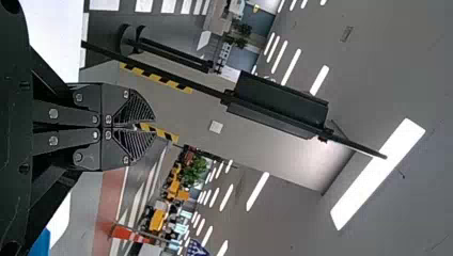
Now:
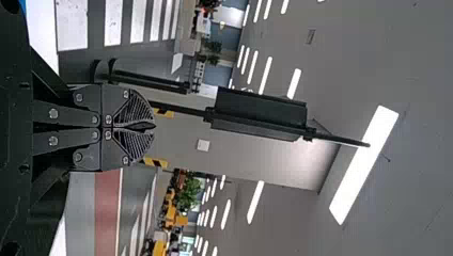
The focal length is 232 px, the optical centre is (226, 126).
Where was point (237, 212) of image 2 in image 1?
[238, 198]
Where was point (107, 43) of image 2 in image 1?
[138, 9]
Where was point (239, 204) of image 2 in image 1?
[241, 190]
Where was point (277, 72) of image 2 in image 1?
[304, 65]
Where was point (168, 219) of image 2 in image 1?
[170, 191]
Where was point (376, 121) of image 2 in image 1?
[399, 133]
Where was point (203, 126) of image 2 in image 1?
[219, 108]
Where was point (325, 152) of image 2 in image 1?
[337, 155]
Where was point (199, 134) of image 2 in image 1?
[213, 116]
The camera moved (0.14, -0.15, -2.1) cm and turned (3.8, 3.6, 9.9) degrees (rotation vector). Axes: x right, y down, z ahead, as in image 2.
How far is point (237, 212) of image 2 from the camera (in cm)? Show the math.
Same point in image 1: (238, 198)
Lens distortion: small
With the camera's turn undone = (238, 198) rotated by (-3.8, -3.6, -9.9) degrees = (237, 213)
Disparity in y = 213 − 212 = 1 px, too small to triangulate
Depth by eye ≈ 667.2 cm
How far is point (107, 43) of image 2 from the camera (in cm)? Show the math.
Same point in image 1: (138, 9)
Lens distortion: small
With the camera's turn undone = (138, 9) rotated by (-3.8, -3.6, -9.9) degrees = (106, 43)
Disparity in x = 106 − 107 = -1 px, too small to triangulate
Depth by eye ≈ 231.0 cm
